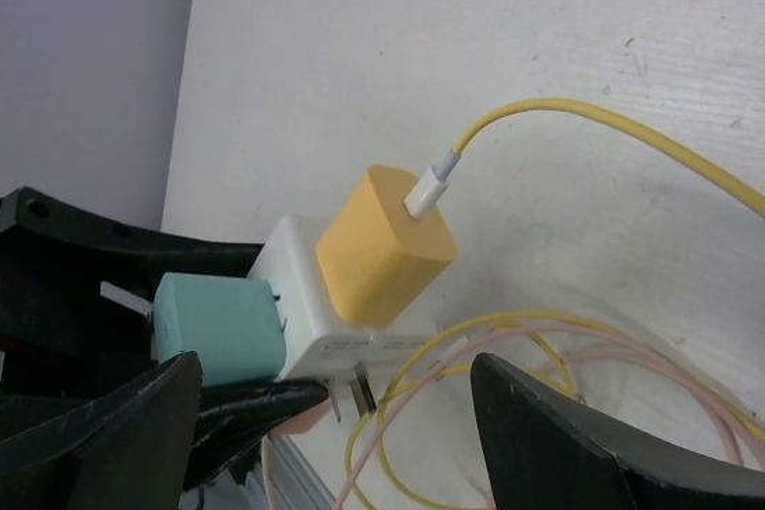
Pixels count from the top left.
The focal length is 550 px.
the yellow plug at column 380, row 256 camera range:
17.9cm
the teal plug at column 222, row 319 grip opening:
4.9cm
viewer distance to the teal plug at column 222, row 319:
20.4cm
